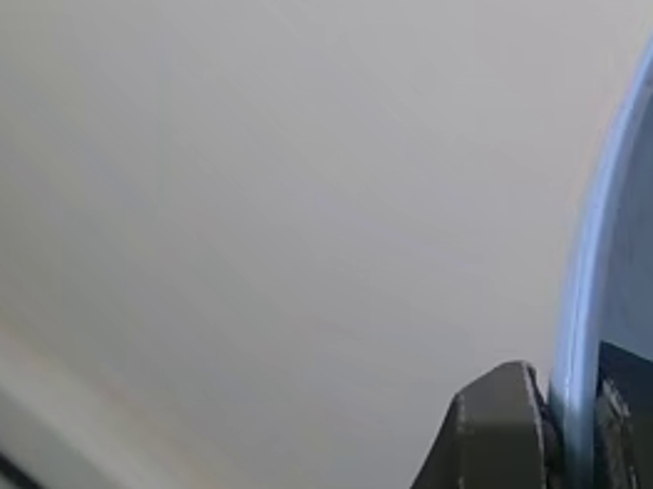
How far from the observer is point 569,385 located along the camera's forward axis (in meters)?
0.08

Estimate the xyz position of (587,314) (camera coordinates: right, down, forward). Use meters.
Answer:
(0.023, 0.006, 0.083)

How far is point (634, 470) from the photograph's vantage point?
70 millimetres

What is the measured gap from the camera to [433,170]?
0.85 meters

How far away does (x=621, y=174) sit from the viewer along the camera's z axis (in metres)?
0.09

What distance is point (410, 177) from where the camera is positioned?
0.88 meters

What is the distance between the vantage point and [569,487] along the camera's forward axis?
0.250ft

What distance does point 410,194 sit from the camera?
0.89m

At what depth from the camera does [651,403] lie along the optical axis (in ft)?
0.25

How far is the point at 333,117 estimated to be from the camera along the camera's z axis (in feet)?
2.93
